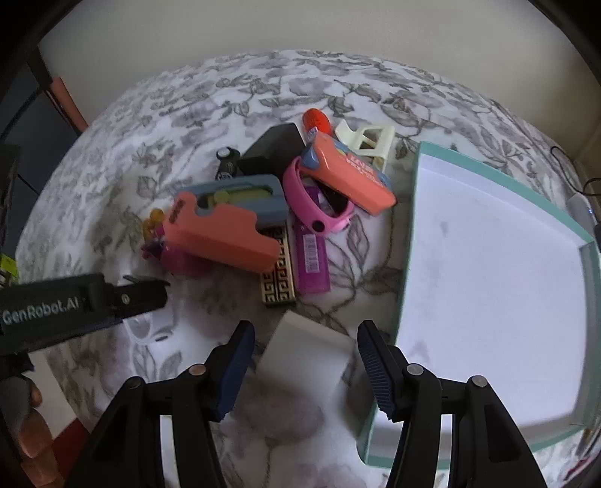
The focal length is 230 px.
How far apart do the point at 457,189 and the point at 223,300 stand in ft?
0.709

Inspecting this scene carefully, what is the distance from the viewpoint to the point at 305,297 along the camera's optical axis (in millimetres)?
149

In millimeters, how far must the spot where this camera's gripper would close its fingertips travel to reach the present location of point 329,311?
23

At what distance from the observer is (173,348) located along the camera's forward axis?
142 millimetres

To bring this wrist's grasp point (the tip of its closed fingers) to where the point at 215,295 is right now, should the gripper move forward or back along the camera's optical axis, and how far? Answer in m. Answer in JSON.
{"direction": "forward", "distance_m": 0.025}

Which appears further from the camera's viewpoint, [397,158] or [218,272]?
[397,158]

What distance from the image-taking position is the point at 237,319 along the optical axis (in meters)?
0.147

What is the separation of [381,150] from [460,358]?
161 millimetres

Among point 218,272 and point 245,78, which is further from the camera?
point 245,78

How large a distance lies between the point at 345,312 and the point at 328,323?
13 millimetres

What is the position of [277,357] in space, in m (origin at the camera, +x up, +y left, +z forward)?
(-0.048, 0.014, 0.112)

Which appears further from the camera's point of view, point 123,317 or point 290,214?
point 290,214

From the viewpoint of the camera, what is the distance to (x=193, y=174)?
201 millimetres

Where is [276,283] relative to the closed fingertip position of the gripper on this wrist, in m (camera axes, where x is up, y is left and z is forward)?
(0.025, 0.018, 0.009)

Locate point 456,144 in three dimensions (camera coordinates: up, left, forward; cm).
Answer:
(12.9, -16.3, 18.4)

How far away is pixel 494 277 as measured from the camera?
5.39 inches

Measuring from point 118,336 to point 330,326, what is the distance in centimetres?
18.1

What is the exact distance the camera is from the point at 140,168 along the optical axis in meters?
0.221

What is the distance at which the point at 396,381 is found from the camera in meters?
0.070

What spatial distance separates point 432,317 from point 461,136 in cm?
20.3

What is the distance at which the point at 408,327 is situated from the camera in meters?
0.134

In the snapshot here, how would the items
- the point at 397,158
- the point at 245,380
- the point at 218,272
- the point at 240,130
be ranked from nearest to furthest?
the point at 245,380 < the point at 218,272 < the point at 397,158 < the point at 240,130

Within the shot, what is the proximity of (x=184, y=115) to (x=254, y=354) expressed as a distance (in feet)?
1.092

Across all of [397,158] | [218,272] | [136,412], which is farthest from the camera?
[397,158]

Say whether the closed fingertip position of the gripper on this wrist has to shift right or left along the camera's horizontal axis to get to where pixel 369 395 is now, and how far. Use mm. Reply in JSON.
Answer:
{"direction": "right", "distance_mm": 39}

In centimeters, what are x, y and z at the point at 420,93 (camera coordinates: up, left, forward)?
(24.5, -16.7, 23.3)

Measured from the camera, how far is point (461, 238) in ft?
0.496
